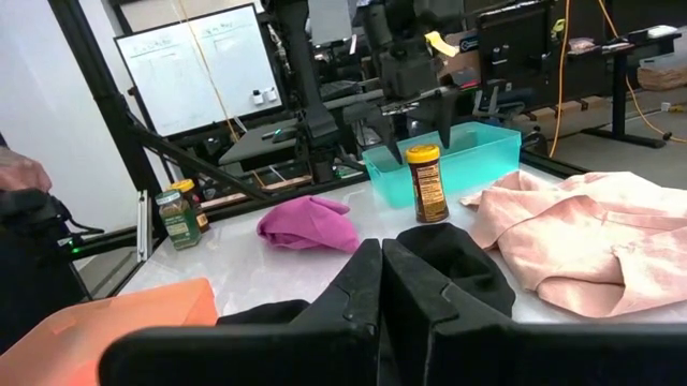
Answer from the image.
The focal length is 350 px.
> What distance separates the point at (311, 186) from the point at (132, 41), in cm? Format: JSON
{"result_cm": 281.9}
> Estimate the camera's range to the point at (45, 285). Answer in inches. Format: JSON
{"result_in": 30.0}
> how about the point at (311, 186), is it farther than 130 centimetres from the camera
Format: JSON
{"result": false}
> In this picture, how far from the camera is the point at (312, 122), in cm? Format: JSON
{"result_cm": 69.8}
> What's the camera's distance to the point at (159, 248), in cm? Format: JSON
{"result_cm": 69.0}
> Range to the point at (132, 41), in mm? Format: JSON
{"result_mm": 2734}
